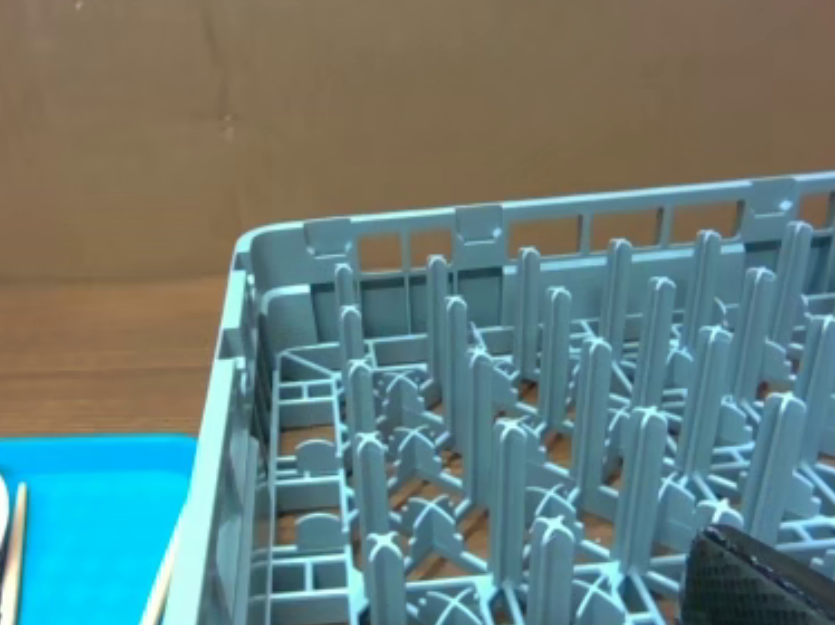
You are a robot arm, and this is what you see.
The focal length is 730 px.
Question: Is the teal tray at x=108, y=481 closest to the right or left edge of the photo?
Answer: left

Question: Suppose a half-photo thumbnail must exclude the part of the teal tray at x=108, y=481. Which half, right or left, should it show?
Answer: right

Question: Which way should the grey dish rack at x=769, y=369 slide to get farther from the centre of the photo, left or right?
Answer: right

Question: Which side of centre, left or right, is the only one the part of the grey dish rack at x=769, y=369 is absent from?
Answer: left

